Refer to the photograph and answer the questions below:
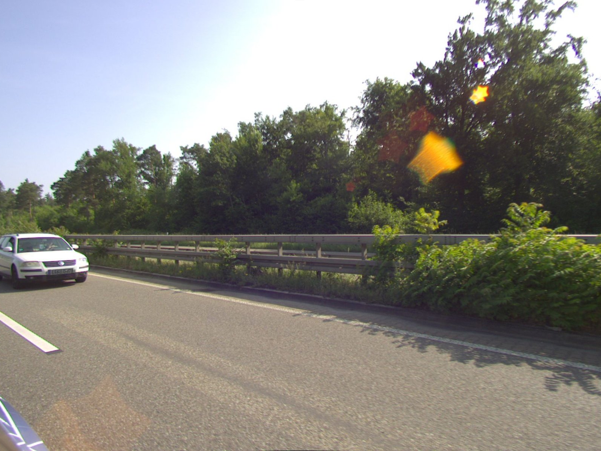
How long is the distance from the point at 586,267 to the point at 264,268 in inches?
273

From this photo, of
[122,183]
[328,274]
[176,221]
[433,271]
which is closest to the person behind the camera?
[433,271]

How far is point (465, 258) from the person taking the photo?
20.8 feet

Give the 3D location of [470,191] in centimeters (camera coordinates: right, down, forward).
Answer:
(1435, -283, 3169)

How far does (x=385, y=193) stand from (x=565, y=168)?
23.4m

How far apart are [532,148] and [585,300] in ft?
99.3

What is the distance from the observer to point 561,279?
494cm

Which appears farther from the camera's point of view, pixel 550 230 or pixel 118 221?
pixel 118 221

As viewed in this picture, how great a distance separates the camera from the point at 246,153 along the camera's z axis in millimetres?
51321

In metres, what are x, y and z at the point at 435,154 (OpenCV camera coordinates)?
(9.79, -5.02, 27.13)

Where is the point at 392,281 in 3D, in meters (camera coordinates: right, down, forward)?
(1.76, 1.04, 7.16)

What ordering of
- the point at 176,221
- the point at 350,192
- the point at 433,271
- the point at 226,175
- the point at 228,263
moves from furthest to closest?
the point at 176,221 > the point at 226,175 > the point at 350,192 > the point at 228,263 > the point at 433,271

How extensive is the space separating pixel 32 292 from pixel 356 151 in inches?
2608

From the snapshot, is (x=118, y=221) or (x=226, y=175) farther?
(x=118, y=221)

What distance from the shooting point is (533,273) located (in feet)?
17.6

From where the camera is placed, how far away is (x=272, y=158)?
5288 centimetres

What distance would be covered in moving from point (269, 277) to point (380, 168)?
4158 cm

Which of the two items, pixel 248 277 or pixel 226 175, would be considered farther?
pixel 226 175

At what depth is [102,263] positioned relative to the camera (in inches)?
613

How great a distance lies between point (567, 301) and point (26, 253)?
570 inches

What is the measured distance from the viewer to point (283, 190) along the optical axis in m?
45.0

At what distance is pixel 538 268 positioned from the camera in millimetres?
5277

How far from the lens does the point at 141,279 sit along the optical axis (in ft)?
40.2
